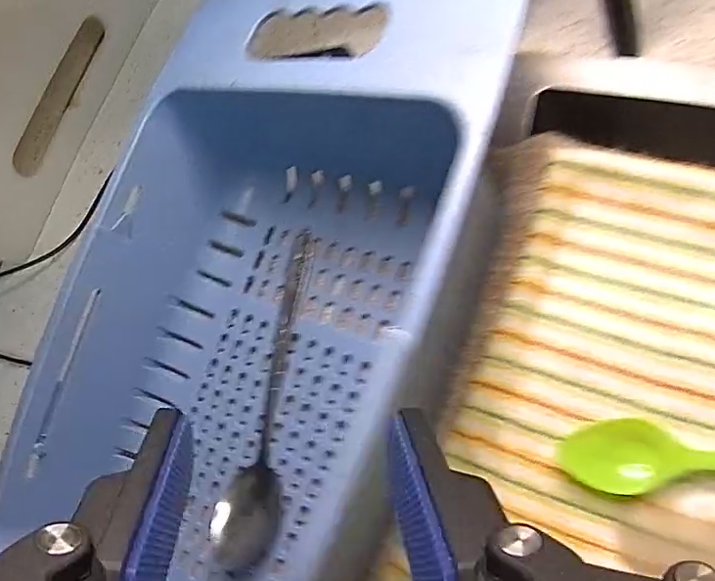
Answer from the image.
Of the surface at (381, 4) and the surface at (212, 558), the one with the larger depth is the surface at (212, 558).
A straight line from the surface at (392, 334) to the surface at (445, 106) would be 7.7 cm long.
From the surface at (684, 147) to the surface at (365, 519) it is 19.7 cm.
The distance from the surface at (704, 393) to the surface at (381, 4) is 18.3 cm.
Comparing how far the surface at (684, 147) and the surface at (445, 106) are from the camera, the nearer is the surface at (445, 106).
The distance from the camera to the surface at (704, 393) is 17.1 cm.
